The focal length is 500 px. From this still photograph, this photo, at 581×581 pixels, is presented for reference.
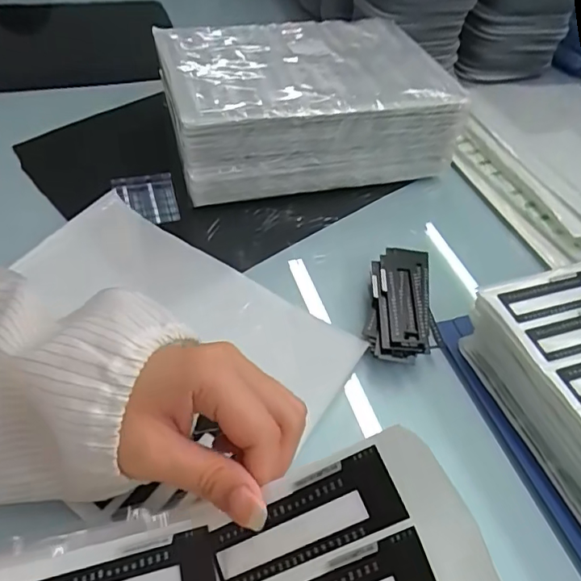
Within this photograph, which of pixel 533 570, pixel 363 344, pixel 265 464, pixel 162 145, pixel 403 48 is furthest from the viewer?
pixel 162 145

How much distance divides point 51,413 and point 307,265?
1.246ft

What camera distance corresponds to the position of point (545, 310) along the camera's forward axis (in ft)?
1.150

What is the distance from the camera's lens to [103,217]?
0.436 m

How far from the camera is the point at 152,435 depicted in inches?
8.65

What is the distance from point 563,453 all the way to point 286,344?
0.623 ft

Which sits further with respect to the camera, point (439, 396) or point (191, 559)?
point (439, 396)

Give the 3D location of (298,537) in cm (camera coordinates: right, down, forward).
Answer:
(0.3, 10.1, 20.5)

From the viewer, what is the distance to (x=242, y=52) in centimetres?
49.4

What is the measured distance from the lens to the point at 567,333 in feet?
1.104

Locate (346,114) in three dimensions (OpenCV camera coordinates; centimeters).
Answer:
(4.9, -15.3, 44.0)

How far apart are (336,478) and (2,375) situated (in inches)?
6.43

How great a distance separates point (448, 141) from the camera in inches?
19.46

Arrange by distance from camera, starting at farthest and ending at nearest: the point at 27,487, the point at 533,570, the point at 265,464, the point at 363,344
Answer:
1. the point at 533,570
2. the point at 363,344
3. the point at 27,487
4. the point at 265,464

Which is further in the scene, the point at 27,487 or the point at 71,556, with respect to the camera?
the point at 27,487

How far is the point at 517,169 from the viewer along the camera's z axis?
1.670 feet

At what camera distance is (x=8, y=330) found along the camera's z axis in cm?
27.2

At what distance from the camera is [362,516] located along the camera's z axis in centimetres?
19.8

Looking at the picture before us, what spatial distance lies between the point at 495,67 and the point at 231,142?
448 millimetres

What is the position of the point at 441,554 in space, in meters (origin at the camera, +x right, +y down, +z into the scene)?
(0.055, 0.095, 0.182)

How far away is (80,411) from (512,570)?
0.384 meters

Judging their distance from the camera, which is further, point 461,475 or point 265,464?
point 461,475

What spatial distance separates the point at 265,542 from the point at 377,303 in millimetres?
217
